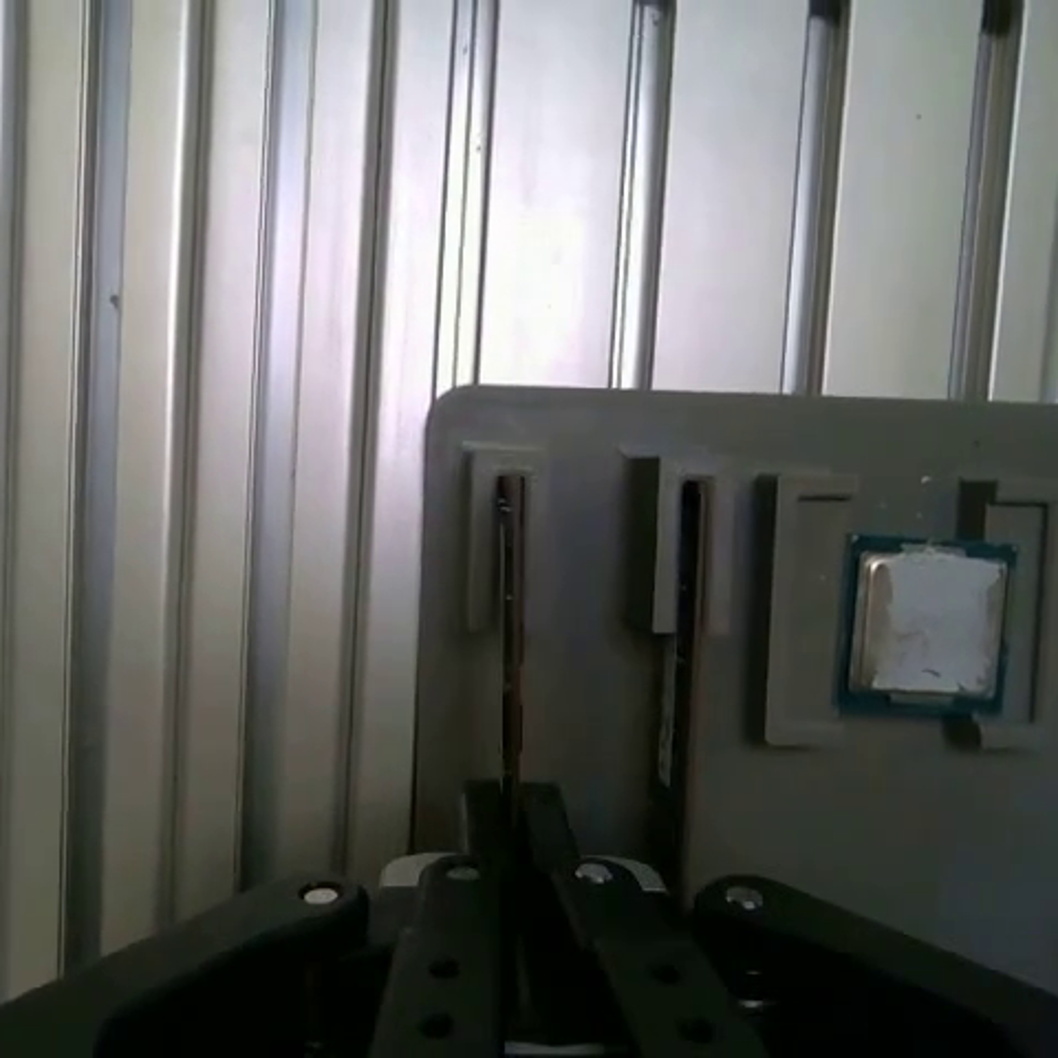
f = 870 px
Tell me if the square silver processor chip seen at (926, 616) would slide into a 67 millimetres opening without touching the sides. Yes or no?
Yes
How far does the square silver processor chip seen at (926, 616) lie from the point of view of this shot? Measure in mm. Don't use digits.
One hundred seventy-eight millimetres
